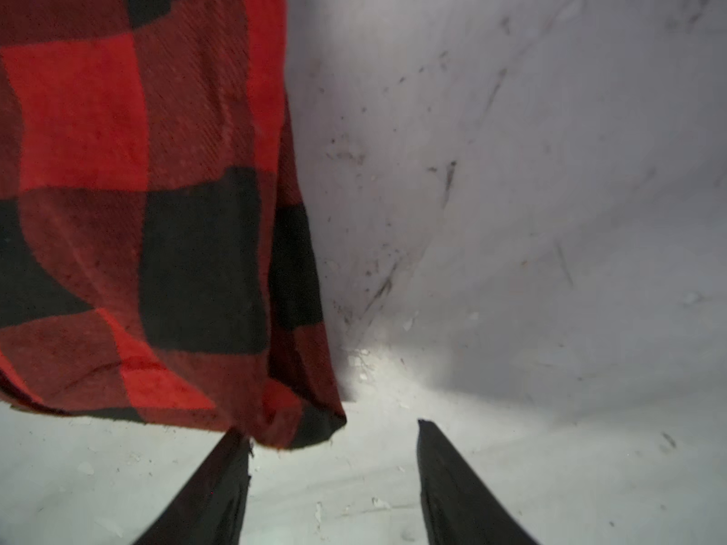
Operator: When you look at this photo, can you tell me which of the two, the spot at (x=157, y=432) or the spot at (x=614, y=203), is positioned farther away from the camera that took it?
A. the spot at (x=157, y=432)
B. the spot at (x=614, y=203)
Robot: A
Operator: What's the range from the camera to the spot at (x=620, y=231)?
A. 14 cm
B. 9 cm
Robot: B
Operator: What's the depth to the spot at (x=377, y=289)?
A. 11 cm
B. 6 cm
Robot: A
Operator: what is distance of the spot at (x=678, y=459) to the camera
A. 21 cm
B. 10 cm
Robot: B
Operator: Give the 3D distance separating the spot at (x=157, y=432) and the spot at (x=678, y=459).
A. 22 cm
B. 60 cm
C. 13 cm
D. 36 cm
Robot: A
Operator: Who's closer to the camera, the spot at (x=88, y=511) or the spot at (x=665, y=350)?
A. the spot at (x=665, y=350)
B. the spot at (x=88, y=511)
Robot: A
